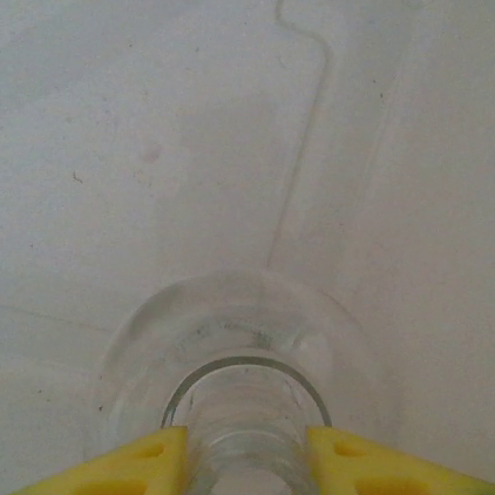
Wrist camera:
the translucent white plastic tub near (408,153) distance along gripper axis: 9.7 cm
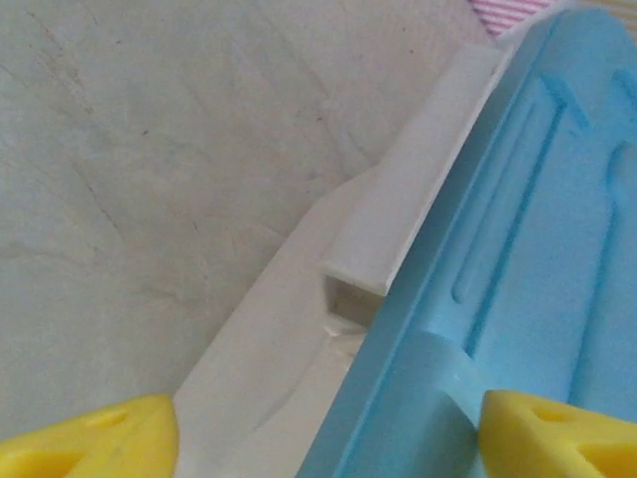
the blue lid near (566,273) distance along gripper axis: 4.7 cm
